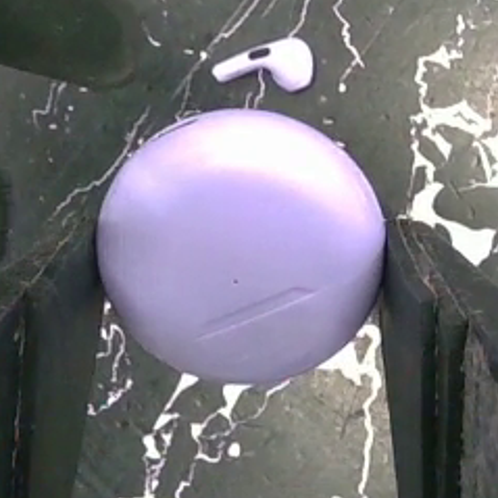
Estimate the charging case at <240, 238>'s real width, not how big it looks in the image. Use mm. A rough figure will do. 47
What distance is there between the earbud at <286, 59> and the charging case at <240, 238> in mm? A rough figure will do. 130
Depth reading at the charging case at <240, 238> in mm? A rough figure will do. 129
